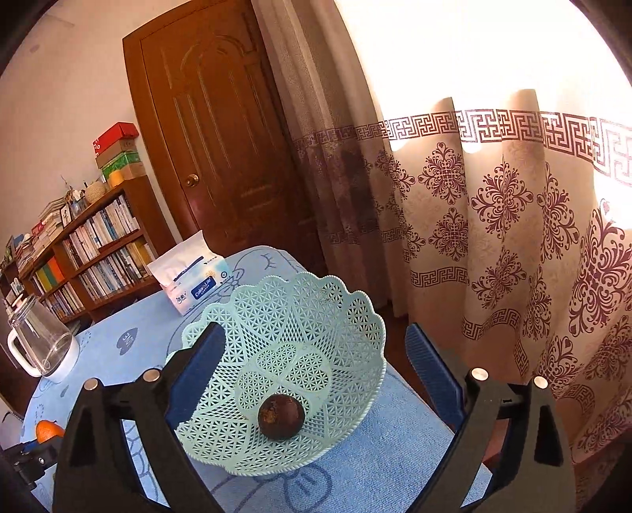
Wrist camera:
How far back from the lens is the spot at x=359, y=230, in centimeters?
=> It's 94.1 centimeters away.
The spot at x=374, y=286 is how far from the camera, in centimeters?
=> Somewhere near 106.8 centimeters.
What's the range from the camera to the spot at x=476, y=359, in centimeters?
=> It's 45.7 centimeters away.
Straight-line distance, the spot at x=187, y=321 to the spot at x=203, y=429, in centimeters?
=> About 23.4 centimeters, straight-line.
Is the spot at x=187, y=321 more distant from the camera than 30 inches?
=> No.
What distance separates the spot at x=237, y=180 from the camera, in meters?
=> Roughly 1.220 meters from the viewpoint.
